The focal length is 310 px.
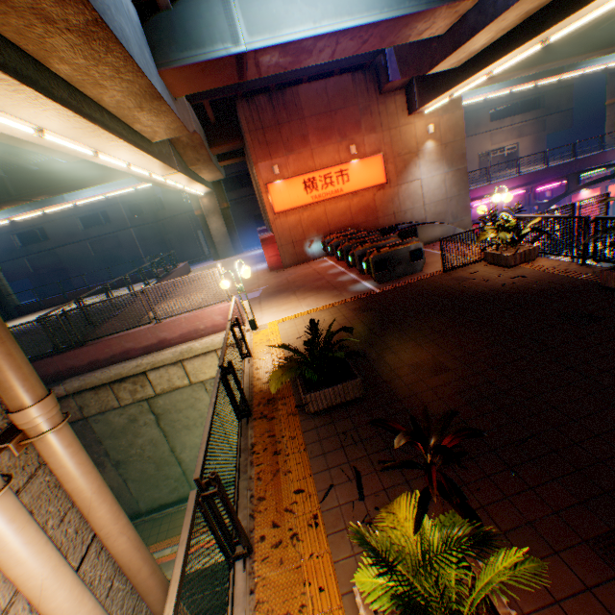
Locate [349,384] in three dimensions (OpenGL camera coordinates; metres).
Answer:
(0.72, -1.34, -5.31)

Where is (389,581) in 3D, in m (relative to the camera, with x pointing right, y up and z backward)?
(0.58, -1.94, -2.17)

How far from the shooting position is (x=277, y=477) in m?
4.35

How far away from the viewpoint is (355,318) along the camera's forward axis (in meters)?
8.84

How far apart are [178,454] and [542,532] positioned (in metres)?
11.5

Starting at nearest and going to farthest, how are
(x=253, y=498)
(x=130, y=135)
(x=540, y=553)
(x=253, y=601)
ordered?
(x=540, y=553)
(x=253, y=601)
(x=253, y=498)
(x=130, y=135)

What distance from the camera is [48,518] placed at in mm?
2137

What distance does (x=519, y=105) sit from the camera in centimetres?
4256

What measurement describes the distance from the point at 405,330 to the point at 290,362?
3.61m

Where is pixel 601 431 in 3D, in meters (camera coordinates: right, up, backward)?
(3.59, -1.52, -3.76)

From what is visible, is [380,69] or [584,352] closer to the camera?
[584,352]

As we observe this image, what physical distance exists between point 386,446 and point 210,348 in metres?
7.30

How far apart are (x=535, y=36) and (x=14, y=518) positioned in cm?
1473

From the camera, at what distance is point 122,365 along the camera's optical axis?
390 inches

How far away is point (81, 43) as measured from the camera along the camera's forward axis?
16.9ft

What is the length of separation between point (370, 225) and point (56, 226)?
39.0 m

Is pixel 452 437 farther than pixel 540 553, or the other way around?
pixel 540 553

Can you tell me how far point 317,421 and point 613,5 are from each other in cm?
1276

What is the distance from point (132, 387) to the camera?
33.8ft

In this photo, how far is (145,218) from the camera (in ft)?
131

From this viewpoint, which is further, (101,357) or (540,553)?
(101,357)

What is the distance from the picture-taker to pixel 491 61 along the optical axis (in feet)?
36.1

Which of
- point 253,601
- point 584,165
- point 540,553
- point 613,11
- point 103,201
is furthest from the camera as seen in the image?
point 103,201
